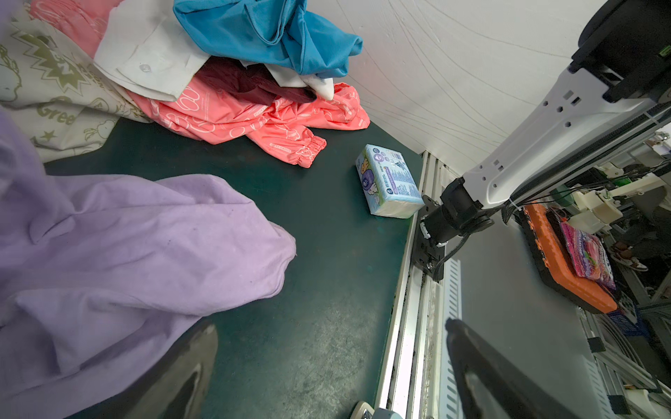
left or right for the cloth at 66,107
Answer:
Left
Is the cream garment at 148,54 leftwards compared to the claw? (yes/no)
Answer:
Yes
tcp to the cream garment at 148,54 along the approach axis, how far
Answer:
291mm
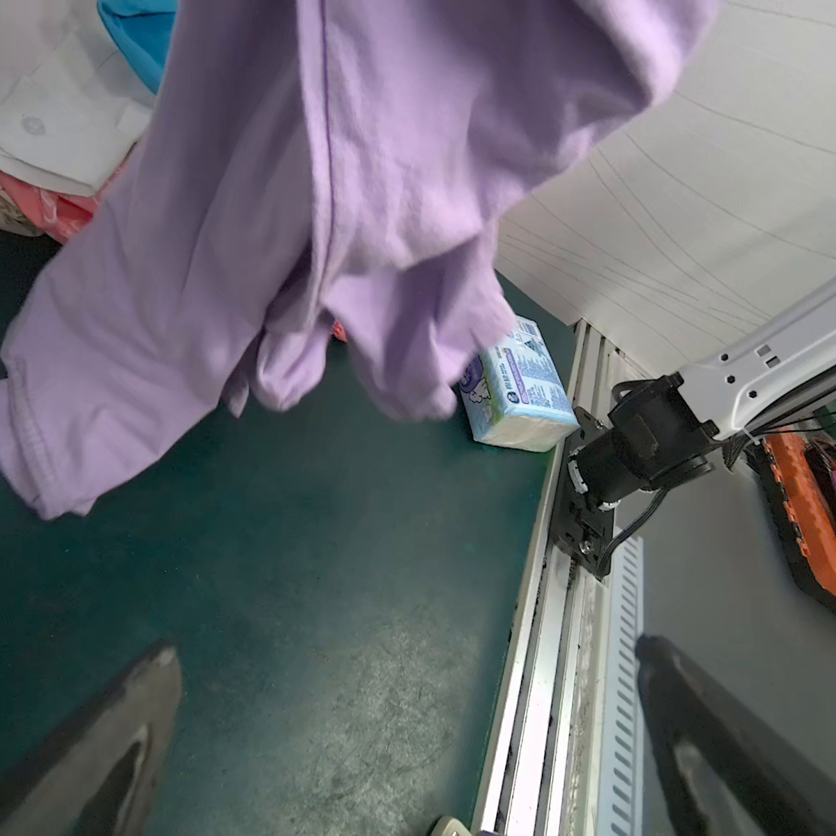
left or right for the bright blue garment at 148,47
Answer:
Left
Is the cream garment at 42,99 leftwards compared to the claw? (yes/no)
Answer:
Yes
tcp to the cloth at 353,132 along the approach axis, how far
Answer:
90mm
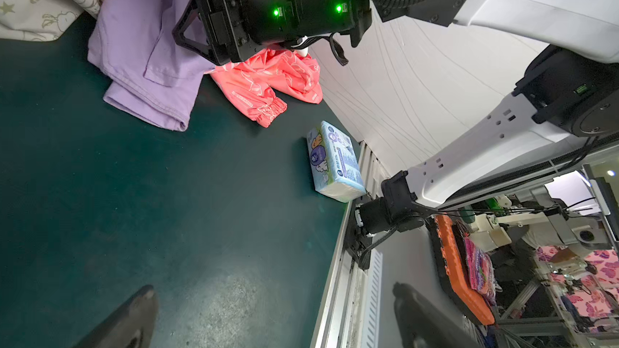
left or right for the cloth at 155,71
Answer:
Left
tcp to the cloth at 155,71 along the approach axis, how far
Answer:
256mm
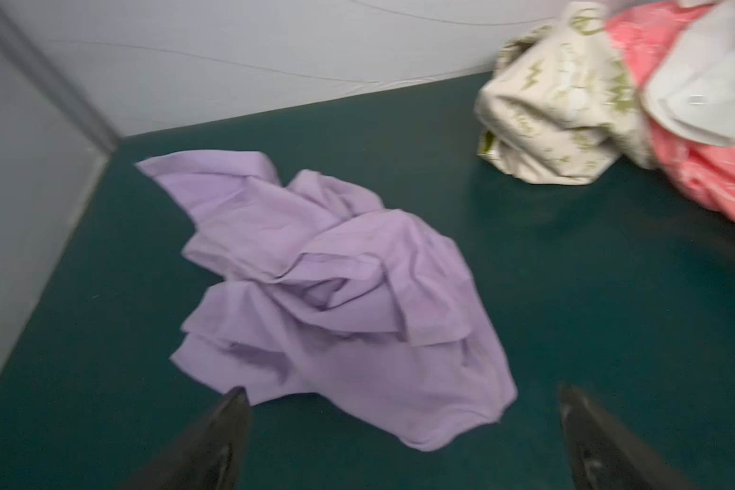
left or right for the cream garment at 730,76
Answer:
Right
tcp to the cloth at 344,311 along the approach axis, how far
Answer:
133mm
